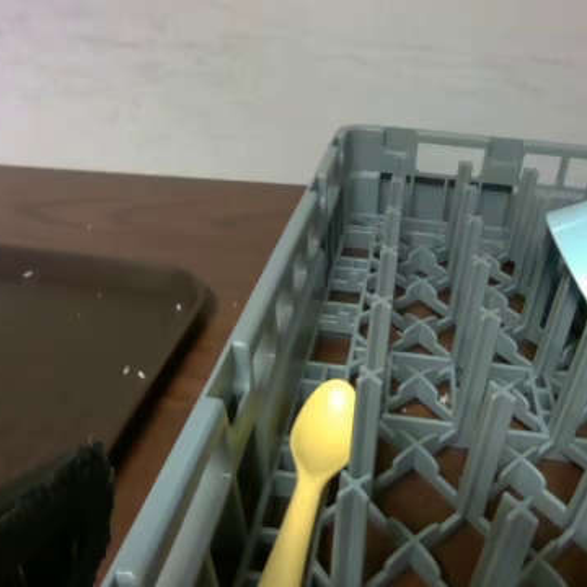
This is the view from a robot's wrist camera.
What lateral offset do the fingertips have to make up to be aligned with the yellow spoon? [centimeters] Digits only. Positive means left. 2
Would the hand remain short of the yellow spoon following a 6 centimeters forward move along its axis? Yes.
